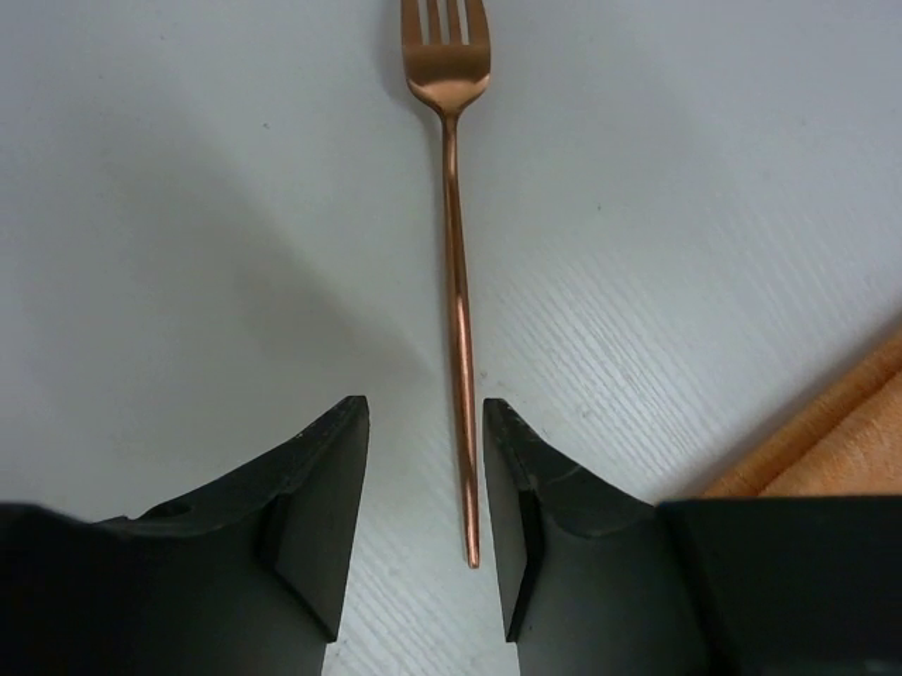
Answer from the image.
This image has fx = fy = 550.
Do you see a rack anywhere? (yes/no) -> No
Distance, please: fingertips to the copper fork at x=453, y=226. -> 67mm away.
